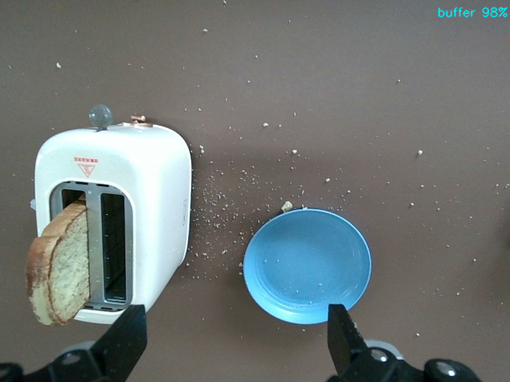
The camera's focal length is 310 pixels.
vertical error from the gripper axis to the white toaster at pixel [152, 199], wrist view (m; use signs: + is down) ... -0.042
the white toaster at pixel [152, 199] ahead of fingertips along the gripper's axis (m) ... 0.163
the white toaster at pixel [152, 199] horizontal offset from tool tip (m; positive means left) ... 0.100
